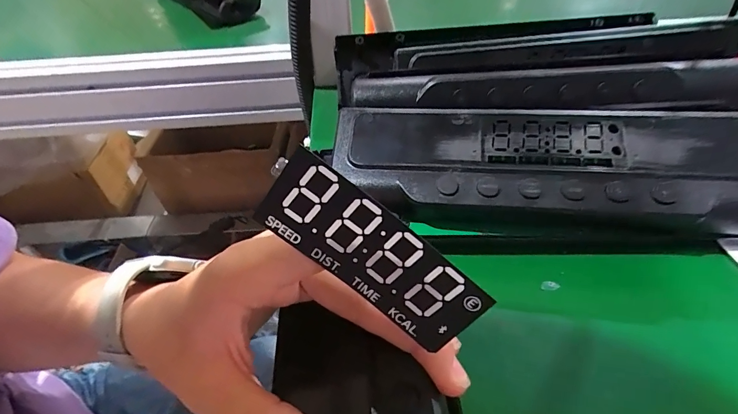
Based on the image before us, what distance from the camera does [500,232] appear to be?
21.6 centimetres

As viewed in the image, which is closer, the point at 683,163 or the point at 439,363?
the point at 439,363

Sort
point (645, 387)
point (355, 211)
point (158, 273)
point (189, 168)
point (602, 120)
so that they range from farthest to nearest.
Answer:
point (189, 168)
point (602, 120)
point (158, 273)
point (645, 387)
point (355, 211)

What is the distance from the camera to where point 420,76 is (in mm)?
254

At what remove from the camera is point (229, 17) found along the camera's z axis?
51.3 centimetres

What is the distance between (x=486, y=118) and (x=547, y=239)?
0.078 m

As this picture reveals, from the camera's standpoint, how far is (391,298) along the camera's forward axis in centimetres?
13.0

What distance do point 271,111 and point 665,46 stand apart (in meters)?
0.381

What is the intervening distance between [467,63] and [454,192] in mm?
104

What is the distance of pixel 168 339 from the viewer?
0.151m

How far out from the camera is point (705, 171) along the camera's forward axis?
199mm

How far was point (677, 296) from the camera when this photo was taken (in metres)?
0.219

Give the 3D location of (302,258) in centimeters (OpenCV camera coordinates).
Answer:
(-2.3, 1.7, 13.1)

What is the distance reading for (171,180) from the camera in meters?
1.109

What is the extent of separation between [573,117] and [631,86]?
0.047 meters

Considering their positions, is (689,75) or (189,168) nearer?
(689,75)

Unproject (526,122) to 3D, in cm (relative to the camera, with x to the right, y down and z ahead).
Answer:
(9.1, -4.9, 22.4)

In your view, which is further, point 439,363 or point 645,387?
point 645,387

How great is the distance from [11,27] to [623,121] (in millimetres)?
1566

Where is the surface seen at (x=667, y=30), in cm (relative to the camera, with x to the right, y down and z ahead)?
(20.1, -11.9, 26.3)

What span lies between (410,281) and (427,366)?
3.5 centimetres

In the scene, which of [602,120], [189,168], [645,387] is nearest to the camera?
[645,387]

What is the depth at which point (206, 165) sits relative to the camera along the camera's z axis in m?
1.097
